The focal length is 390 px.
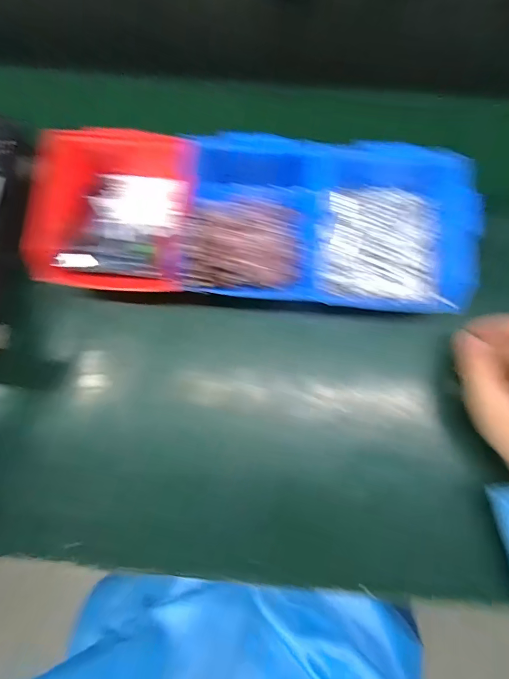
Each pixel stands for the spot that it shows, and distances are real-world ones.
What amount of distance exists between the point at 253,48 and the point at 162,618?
1.186 metres

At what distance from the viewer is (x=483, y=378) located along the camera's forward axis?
0.320m

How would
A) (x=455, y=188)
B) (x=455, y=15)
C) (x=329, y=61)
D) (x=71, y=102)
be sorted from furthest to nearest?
(x=329, y=61) → (x=455, y=15) → (x=71, y=102) → (x=455, y=188)

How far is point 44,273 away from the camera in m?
0.340

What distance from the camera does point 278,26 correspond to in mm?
952

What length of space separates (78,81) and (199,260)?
0.439m

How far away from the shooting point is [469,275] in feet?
1.074

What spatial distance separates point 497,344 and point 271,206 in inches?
9.02

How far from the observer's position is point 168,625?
344mm

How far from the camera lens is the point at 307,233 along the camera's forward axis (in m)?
0.372

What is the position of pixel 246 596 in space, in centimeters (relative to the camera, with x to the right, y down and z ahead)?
(-0.8, 25.1, 37.9)

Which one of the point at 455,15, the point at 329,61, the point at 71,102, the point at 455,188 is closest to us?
the point at 455,188

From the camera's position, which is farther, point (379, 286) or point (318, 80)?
point (318, 80)

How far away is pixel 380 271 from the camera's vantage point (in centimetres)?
36.2

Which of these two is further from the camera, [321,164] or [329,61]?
[329,61]

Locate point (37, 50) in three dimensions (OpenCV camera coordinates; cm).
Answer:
(-53.5, -71.4, 95.6)

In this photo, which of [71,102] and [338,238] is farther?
[71,102]

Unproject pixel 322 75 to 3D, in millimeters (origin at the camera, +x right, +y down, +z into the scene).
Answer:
(181, -699, 1018)

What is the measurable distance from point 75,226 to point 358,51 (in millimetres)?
968

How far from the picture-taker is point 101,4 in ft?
2.975

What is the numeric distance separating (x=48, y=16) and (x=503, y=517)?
4.276 feet

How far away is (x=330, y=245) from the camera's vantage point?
1.221 ft
